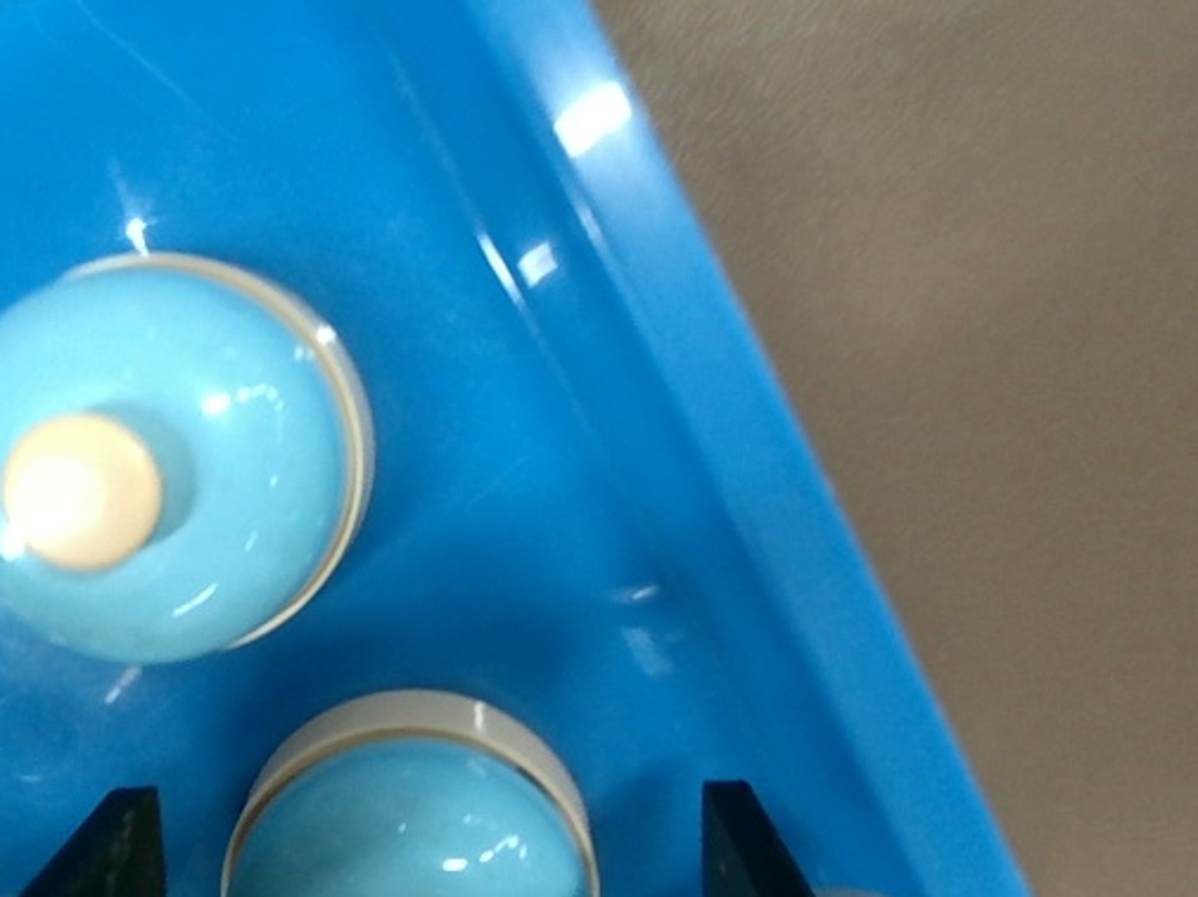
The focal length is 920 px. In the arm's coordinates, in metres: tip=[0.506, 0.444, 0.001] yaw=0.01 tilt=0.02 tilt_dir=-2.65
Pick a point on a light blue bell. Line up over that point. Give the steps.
Light blue bell: at (406, 891)
Spot straight below the gripper: (431, 800)
Gap right in the image ≈ -0.001 m
Gap up in the image ≈ 0.005 m (measured parallel to the ground, though from here the point appears below the landing spot)
Image right, in the arm's axes = (cos(yaw), sin(yaw)) = (cos(0.01), sin(0.01)) = (1.000, 0.010)
Image up, in the arm's axes = (-sin(yaw), cos(yaw)) = (-0.010, 1.000)
Move = gap right × image right + gap up × image up = -0.001 × (1.000, 0.010) + 0.005 × (-0.010, 1.000) = (-0.001, 0.005) m
Goal = tip + move = (0.506, 0.444) + (-0.001, 0.005) = (0.505, 0.449) m
Length of the move = √((-0.001)² + 0.005²) = 0.005 m
Lined up before the move (within 0.02 m)? 0.005 < 0.02, so yes
